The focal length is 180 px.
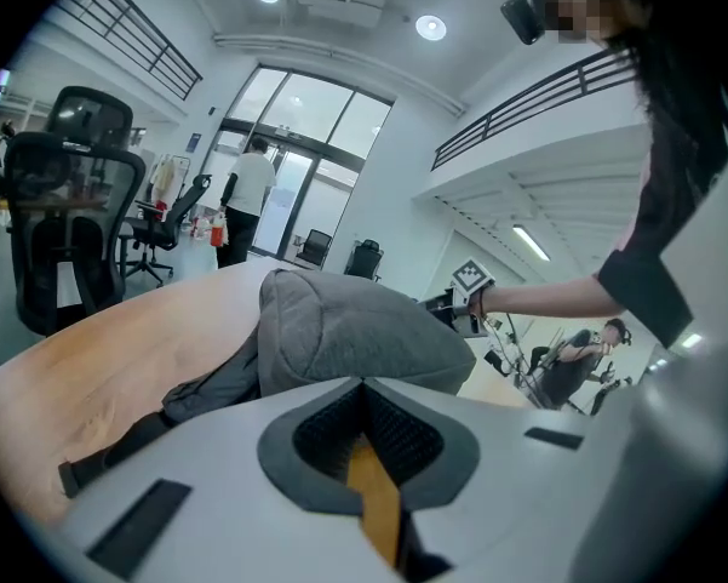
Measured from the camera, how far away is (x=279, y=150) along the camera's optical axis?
3178mm

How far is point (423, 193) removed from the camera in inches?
126.61

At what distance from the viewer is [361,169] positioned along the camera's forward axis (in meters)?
3.332

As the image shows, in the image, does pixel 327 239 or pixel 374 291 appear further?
pixel 327 239

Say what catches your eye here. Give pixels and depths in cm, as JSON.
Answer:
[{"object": "grey backpack", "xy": [347, 331], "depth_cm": 15.4}]

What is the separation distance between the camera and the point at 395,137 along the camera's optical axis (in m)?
3.189

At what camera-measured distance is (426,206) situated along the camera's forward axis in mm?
3672

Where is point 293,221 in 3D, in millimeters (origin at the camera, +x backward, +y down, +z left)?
(-3631, -1513, 1511)

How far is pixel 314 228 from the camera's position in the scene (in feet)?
12.322

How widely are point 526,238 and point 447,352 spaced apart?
347.7 cm

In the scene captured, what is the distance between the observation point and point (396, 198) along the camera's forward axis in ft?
11.663

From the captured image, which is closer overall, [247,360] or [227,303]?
[247,360]

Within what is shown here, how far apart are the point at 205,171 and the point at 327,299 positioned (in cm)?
538.6

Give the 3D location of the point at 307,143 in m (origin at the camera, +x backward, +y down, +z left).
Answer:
(-3.193, -3.200, 1.223)

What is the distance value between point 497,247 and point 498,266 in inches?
21.19

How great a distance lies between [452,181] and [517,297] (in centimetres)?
284.0

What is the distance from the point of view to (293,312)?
17.5 centimetres

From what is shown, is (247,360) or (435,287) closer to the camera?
(247,360)
